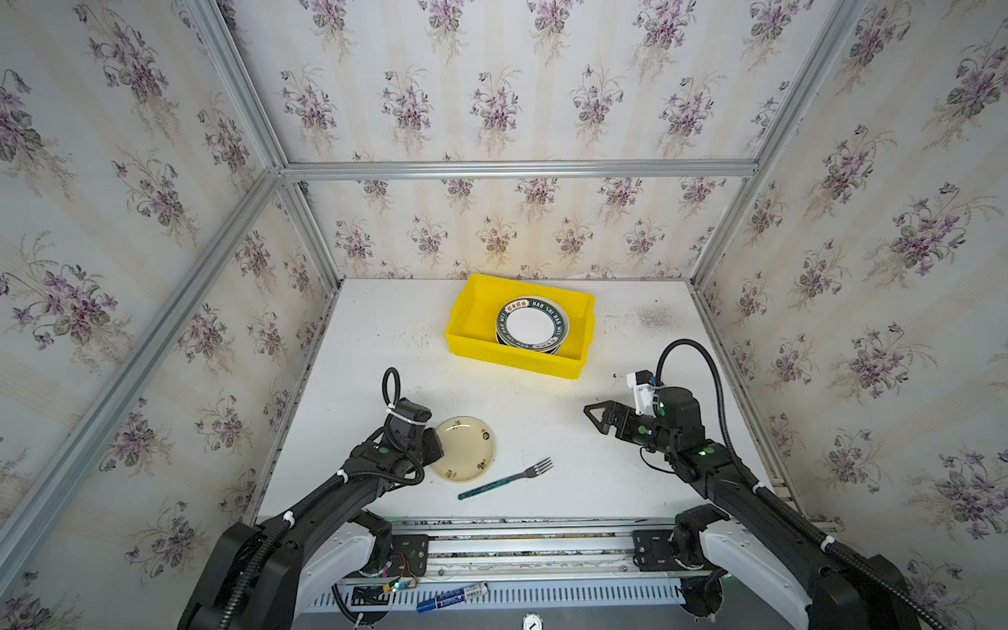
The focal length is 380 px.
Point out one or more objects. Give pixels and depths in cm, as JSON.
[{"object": "green text-rimmed white plate", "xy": [541, 324], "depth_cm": 105.1}, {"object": "yellow plastic bin", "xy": [470, 332], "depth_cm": 111.9}]
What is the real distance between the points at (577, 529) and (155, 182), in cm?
99.0
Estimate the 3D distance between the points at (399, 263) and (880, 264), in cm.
116.2
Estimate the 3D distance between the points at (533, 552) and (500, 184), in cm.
89.9
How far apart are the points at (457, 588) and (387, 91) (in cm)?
105.8
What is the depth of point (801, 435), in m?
0.882
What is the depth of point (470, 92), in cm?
89.7
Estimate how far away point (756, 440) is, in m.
0.928
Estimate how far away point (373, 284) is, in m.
1.242
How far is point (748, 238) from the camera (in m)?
1.063
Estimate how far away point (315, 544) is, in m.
0.467
